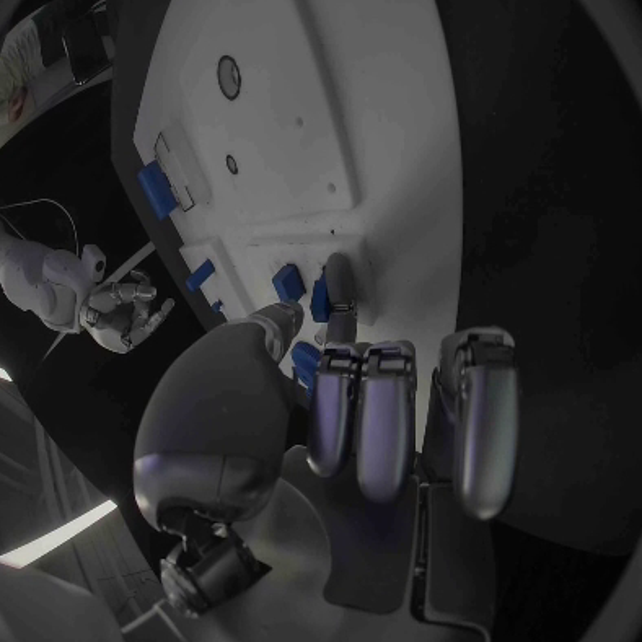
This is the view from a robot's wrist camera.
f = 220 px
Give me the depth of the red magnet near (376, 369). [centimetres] Not visible.
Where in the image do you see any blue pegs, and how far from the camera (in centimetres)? (294, 282), 16.2 cm
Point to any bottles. Not in this picture.
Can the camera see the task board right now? Yes.
